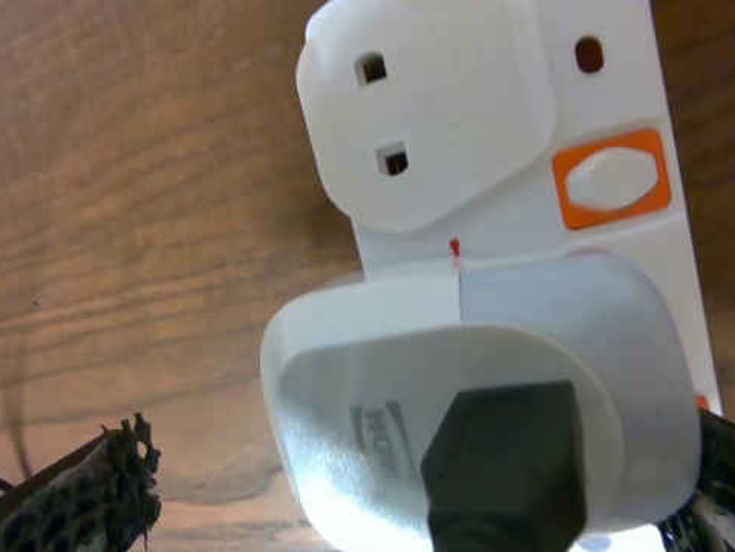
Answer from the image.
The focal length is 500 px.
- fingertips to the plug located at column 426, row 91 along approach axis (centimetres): 3.3
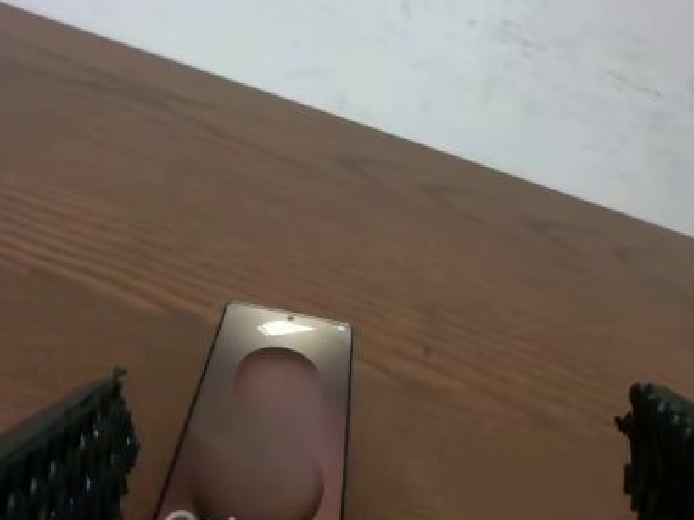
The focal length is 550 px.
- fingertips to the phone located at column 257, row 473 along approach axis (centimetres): 9.9
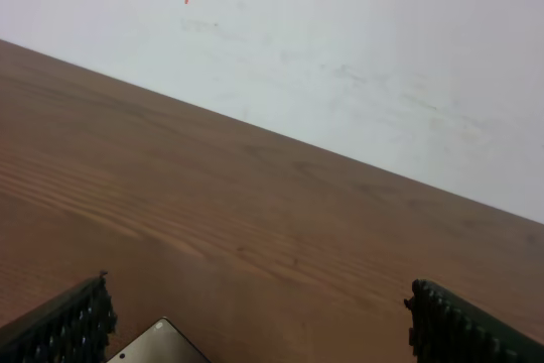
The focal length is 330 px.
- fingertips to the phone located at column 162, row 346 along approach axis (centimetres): 8.7
